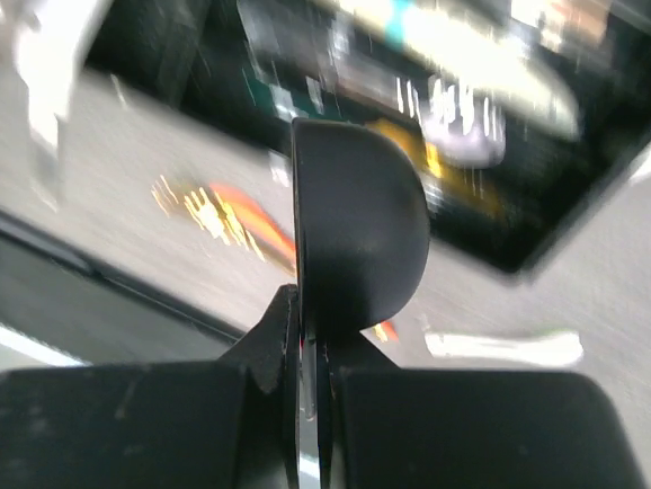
[request] is the camera less than 200mm away from the surface at (x=201, y=209)
Write 1 for yes and 0 for no.
[reply] 0
[request] So how far away from us is the surface at (x=527, y=15) in this picture?
[reply] approx. 243mm
[request] Estimate the camera's range to the surface at (x=600, y=44).
[reply] approx. 247mm
[request] Range to the surface at (x=534, y=147)?
[reply] approx. 279mm
